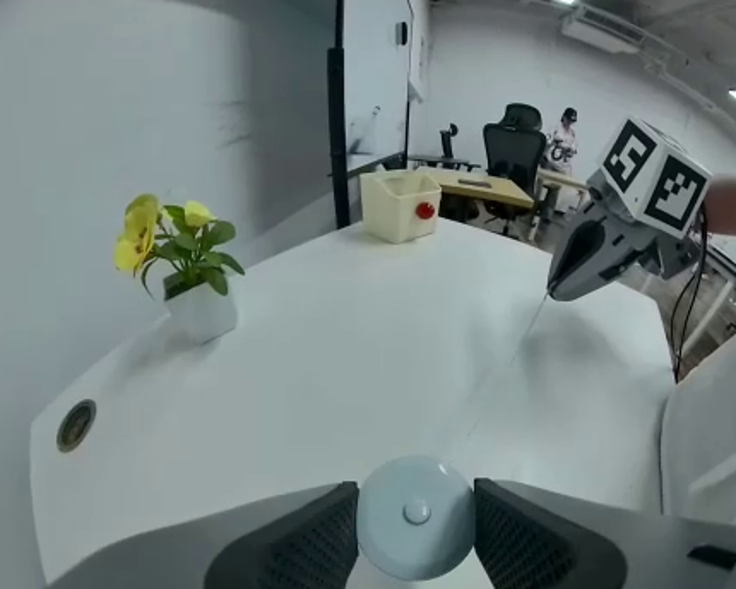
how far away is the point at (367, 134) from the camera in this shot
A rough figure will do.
Roughly 69 cm.
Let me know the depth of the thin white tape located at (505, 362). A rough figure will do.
Roughly 22 cm.
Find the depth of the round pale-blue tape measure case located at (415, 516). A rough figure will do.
Roughly 7 cm.
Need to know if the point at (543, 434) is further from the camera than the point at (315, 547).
Yes.
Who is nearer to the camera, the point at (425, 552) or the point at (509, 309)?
The point at (425, 552).
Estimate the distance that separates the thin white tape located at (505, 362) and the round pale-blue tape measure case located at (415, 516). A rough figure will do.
Roughly 19 cm.
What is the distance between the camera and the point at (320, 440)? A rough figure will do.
Roughly 17 cm.
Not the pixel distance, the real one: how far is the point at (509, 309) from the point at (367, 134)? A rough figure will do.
Roughly 63 cm.
